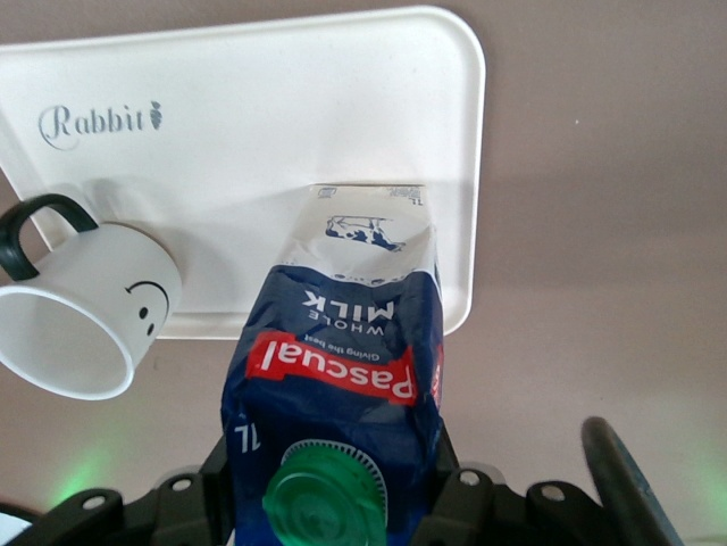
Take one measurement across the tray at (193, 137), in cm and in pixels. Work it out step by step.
Physical size ≈ 31.3 cm
Opposite edges: (10, 181), (479, 168)
Size in the image = √((479 − 10)² + (181 − 168)²) = 469 px
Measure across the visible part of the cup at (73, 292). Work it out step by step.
Physical size ≈ 11.5 cm
Opposite edges: (30, 382), (106, 224)
Size in the image = √((106 − 30)² + (382 − 224)²) = 175 px
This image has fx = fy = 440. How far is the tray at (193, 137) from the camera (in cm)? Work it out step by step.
Distance = focal length × physical size / size in the image = 440 × 31.3 / 469 = 29.4 cm
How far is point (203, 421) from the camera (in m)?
0.451
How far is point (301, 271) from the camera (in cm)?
18.6
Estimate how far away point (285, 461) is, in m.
0.124
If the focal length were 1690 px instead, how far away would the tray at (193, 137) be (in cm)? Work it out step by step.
Distance = focal length × physical size / size in the image = 1690 × 31.3 / 469 = 112.8 cm
